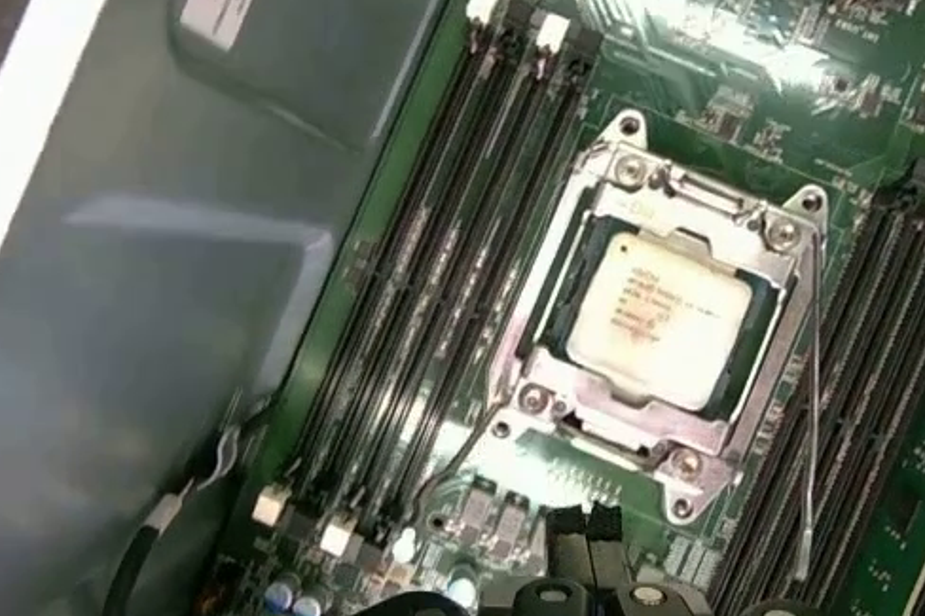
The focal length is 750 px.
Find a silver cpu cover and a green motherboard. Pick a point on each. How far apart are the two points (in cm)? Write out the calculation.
Silver cpu cover: pixel (664, 302), depth ≈ 20.5 cm
Green motherboard: pixel (816, 23), depth ≈ 21.4 cm
Gap across the image ≈ 9.1 cm
Depth gap = 21.4 - 20.5 = 0.9 cm
Total distance = √(gap across the image² + depth gap²) = √(9.1² + 0.9²) = 9.1 cm
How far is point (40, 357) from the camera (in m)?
0.109
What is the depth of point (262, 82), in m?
0.133
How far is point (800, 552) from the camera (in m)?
0.204
